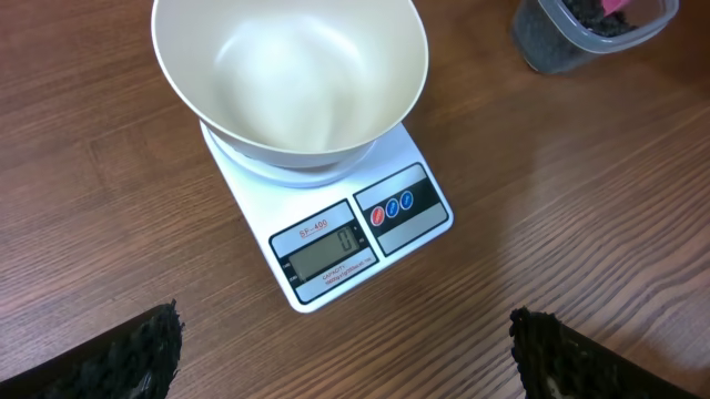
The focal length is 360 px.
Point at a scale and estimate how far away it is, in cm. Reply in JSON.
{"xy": [341, 216], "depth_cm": 27.7}
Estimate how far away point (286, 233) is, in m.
0.263
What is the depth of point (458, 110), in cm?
35.8
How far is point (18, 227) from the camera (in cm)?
24.6
